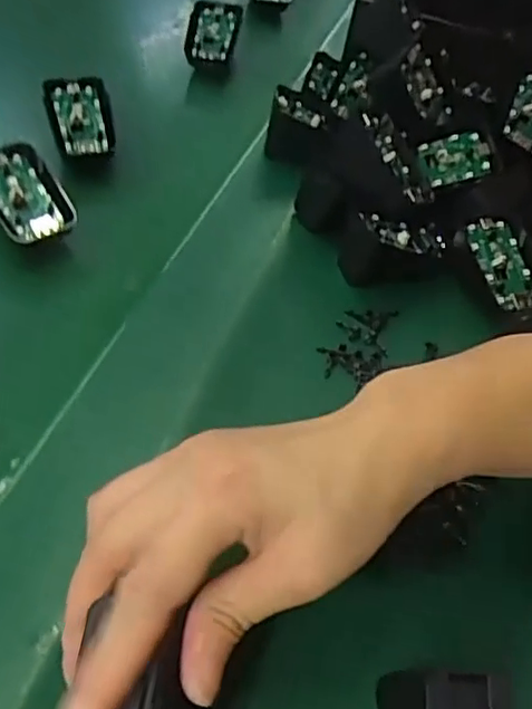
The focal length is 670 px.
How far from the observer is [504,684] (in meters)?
0.227

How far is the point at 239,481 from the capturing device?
0.207 m

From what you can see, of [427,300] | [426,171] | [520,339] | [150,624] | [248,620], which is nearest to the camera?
[150,624]

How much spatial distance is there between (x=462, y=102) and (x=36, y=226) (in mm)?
298

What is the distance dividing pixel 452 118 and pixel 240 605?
0.372m

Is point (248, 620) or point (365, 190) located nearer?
point (248, 620)

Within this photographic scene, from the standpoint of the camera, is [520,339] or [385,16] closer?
[520,339]

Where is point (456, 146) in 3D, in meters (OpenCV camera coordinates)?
(0.124, -0.135, 0.451)

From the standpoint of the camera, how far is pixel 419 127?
1.513ft

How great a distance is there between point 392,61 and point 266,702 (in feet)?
1.303

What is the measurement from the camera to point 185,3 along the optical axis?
113.1cm

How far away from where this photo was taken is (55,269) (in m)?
0.399

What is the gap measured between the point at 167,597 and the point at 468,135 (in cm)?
37.0

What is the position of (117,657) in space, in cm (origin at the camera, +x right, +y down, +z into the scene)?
(-4.4, 9.0, 19.4)

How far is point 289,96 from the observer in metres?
0.489

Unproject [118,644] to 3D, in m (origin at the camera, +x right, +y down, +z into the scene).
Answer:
(-0.044, 0.087, 0.195)

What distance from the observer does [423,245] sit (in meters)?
0.428

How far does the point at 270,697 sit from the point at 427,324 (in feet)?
0.736

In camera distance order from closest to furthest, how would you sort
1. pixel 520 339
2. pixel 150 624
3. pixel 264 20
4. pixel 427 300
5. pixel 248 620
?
1. pixel 150 624
2. pixel 248 620
3. pixel 520 339
4. pixel 427 300
5. pixel 264 20

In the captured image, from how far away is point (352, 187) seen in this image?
0.409m

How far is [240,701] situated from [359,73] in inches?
16.40

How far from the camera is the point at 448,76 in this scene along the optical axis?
0.488 meters

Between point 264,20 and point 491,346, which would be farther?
point 264,20
